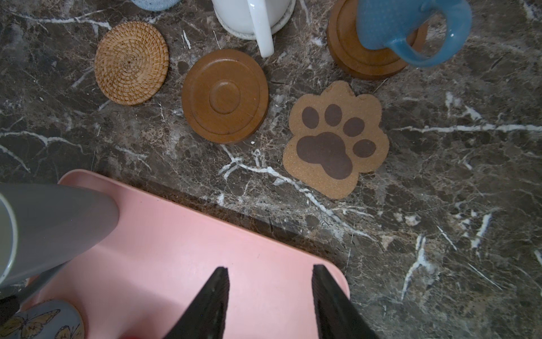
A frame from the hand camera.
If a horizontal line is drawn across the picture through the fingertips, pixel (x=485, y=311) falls below it.
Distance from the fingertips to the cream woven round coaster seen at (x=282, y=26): 25.5 cm.
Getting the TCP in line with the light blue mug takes 10.8 cm right and 11.9 cm up.
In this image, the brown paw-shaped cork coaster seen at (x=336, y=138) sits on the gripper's right.
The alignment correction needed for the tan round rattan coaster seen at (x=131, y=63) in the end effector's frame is 18.2 cm left and 9.0 cm up.
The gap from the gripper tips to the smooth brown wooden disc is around 20.3 cm.
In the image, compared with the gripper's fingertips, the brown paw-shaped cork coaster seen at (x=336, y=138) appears higher.
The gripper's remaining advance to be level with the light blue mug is 14.3 cm.
